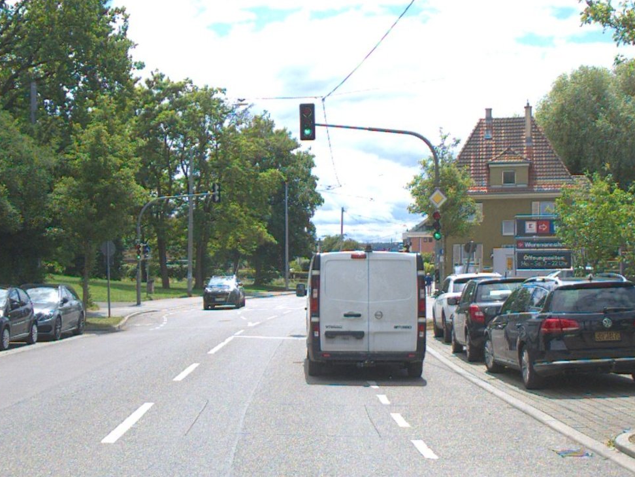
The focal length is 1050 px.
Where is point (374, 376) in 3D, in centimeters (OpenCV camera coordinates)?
(91, 212, 1708)

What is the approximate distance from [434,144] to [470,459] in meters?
25.8

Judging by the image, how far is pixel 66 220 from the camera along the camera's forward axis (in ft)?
112

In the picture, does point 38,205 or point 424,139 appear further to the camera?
point 38,205

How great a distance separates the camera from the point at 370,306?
16114 millimetres

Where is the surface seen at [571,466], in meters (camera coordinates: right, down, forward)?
(2.15, 1.84, 8.98)

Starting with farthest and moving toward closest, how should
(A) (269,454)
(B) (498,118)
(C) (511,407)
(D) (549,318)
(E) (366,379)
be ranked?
(B) (498,118) → (E) (366,379) → (D) (549,318) → (C) (511,407) → (A) (269,454)

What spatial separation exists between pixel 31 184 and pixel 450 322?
655 inches

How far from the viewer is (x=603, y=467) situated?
8894 mm

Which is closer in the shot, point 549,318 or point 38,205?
point 549,318

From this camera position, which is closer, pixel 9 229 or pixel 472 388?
pixel 472 388

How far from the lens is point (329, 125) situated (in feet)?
105

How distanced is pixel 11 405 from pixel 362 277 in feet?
19.1

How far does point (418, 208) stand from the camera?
34431 millimetres

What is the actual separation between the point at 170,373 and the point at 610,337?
6.83 m

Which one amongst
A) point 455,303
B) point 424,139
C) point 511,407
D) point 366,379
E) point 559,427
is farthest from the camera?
point 424,139

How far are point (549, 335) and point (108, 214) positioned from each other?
24118 millimetres

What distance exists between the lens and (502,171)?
74.7 meters

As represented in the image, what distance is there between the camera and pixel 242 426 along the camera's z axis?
10935mm

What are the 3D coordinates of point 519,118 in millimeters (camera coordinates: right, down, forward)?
(14892, -8403, 78930)

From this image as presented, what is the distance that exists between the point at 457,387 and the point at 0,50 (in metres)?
37.9

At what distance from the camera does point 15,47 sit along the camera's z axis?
158ft

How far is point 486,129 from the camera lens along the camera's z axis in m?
78.7
